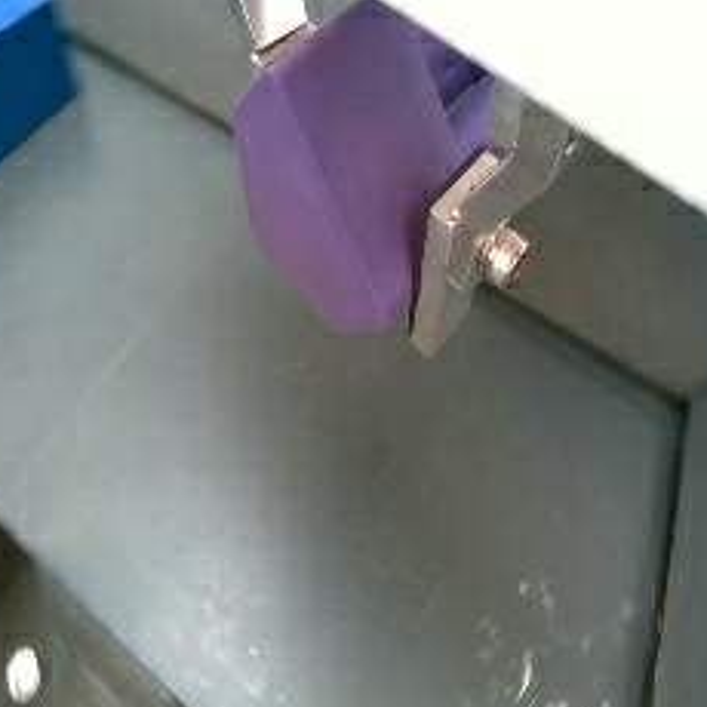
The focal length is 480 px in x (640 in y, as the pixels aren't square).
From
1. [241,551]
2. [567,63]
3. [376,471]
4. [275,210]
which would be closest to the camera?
[567,63]

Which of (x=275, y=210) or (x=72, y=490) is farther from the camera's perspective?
(x=72, y=490)

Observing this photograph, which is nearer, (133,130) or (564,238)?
(564,238)

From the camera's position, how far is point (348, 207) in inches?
4.51

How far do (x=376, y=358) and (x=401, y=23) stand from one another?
0.145 m

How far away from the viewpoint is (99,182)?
28.7cm

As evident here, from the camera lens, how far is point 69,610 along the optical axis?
174 mm

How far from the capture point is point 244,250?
0.272 m

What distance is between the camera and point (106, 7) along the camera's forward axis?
33.7 centimetres

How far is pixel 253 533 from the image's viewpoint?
0.659 feet

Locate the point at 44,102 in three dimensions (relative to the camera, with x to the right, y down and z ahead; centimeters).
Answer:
(-20.3, -12.4, 30.4)

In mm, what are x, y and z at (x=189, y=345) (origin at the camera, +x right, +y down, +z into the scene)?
(-83, -3, 240)

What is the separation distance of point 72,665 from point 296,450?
0.338 feet

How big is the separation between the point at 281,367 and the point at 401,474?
0.071m

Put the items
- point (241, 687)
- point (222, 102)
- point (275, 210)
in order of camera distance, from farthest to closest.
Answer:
point (222, 102)
point (241, 687)
point (275, 210)

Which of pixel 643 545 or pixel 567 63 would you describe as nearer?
pixel 567 63

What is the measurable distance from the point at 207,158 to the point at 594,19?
28.5cm

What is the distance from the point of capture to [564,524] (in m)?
0.216

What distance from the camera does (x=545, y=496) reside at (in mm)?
221

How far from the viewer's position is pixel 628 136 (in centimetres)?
6.1

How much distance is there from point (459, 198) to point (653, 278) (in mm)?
184

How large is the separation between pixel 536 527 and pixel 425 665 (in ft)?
0.225

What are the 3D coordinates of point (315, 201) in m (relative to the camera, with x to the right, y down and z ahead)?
(-0.010, -0.028, 0.119)
